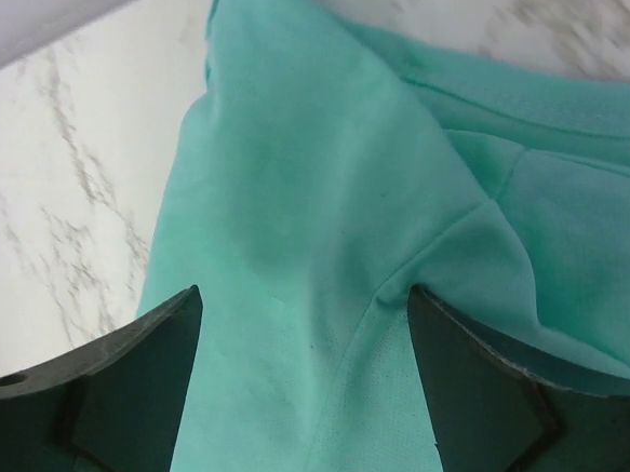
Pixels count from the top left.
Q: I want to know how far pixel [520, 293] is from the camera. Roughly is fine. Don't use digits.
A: thirteen centimetres
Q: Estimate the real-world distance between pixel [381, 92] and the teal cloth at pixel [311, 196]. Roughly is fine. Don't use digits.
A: five centimetres
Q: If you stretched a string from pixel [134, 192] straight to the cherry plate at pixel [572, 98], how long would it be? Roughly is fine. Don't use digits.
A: not in frame
